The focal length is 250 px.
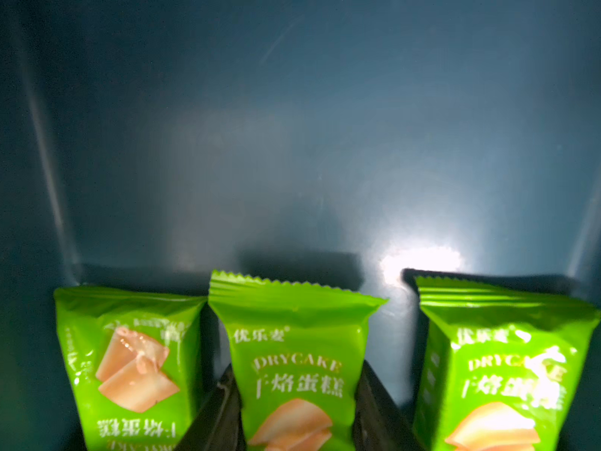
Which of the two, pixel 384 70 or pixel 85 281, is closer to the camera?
pixel 384 70

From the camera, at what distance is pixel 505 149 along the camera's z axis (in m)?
0.087

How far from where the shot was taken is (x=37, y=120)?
0.276 ft

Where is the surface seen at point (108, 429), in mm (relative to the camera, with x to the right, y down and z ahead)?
(-78, 77, 98)

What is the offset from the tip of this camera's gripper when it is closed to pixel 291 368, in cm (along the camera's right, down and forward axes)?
(0.1, -0.8, -1.5)

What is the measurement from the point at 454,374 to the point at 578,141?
84 millimetres

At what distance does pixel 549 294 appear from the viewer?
98 millimetres

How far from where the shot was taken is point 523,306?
9.5 cm

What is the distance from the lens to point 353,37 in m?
0.079

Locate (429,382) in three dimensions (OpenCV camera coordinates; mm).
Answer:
(52, 60, 105)

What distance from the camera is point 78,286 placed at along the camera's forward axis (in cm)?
10.1

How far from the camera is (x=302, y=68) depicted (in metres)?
0.081

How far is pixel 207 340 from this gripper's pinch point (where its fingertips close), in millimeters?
38

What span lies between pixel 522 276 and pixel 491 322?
2.4 centimetres

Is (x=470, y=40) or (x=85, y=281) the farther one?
(x=85, y=281)

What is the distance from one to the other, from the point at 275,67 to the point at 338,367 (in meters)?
0.092

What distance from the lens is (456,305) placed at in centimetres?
9.4

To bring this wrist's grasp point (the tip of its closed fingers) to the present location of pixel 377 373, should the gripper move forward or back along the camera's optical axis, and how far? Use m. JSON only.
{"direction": "forward", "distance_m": 0.019}

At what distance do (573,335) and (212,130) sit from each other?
0.464 feet

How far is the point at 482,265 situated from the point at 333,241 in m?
0.057

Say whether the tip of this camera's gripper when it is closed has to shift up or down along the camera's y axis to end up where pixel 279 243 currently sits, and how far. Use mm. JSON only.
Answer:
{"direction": "up", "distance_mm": 44}

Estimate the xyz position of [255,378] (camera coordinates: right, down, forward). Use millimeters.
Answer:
(-15, 46, 80)

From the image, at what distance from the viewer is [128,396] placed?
3.79 inches
